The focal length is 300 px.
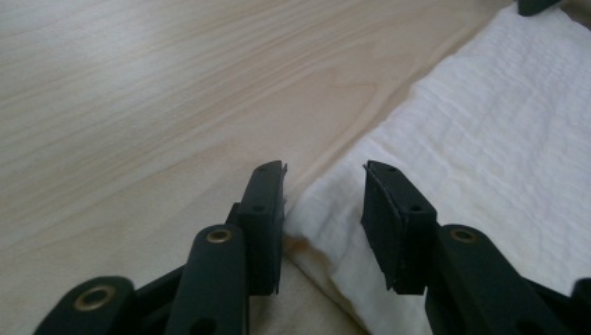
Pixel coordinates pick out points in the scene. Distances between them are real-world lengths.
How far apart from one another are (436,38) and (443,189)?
13.0 cm

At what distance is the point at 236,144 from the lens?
0.412 feet

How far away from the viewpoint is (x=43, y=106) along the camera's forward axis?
0.118 m

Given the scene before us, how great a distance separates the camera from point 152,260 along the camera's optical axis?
96mm

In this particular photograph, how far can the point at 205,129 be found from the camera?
0.416ft

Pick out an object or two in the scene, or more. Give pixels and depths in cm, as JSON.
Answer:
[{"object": "white cloth", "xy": [481, 161], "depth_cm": 14.4}]

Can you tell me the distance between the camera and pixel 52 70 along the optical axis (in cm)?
12.8

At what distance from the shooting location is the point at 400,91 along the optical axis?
0.539ft

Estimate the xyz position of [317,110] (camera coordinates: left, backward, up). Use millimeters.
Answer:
(-10, -145, 27)

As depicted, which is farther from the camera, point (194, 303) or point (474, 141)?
point (474, 141)

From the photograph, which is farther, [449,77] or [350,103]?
[449,77]

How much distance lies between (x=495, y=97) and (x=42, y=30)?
23.6 centimetres

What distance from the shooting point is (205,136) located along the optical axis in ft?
0.410

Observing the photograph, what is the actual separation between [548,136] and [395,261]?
15.4 centimetres

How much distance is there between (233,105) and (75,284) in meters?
0.087

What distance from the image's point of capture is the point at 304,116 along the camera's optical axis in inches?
5.56

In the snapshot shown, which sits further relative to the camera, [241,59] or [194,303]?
[241,59]

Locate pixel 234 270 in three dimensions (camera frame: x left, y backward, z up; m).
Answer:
(0.012, -0.059, -0.020)
